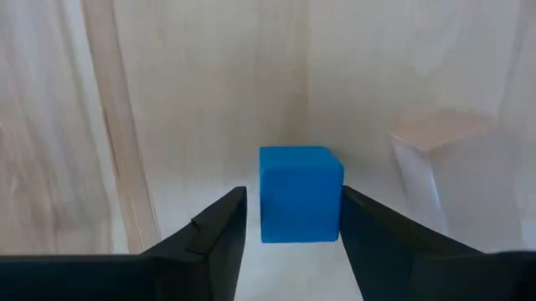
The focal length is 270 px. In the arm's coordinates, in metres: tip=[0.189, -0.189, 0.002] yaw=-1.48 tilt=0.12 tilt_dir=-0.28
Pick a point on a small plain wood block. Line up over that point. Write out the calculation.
Small plain wood block: at (449, 143)
Going straight down, the gripper lands at: (295, 200)
Error right in the picture ≈ 0.076 m
Error up in the picture ≈ 0.018 m
Picture right, in the arm's axes = (cos(yaw), sin(yaw)) = (cos(-1.48), sin(-1.48)) = (0.091, -0.996)
Picture up, in the arm's axes = (-sin(yaw), cos(yaw)) = (0.996, 0.091)
Move = error right * picture right + error up * picture up = 0.076 * (0.091, -0.996) + 0.018 * (0.996, 0.091) = (0.025, -0.074) m
New position = tip + move = (0.189, -0.189) + (0.025, -0.074) = (0.214, -0.263) m
Distance to move = sqrt(0.025^2 + (-0.074)^2) = 0.078 m
Lined up to begin with (within 0.02 m)? 0.078 >= 0.02, so no
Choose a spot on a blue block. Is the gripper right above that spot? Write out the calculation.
Blue block: at (302, 170)
Going straight down, the gripper lands at: (295, 200)
Error right in the picture ≈ 0.000 m
Error up in the picture ≈ 0.016 m
Picture right, in the arm's axes = (cos(yaw), sin(yaw)) = (cos(-1.48), sin(-1.48)) = (0.091, -0.996)
Picture up, in the arm's axes = (-sin(yaw), cos(yaw)) = (0.996, 0.091)
Move = error right * picture right + error up * picture up = 0.000 * (0.091, -0.996) + 0.016 * (0.996, 0.091) = (0.016, 0.001) m
New position = tip + move = (0.189, -0.189) + (0.016, 0.001) = (0.205, -0.188) m
Distance to move = sqrt(0.016^2 + 0.001^2) = 0.016 m
Lined up (within 0.02 m)? 0.016 < 0.02, so yes
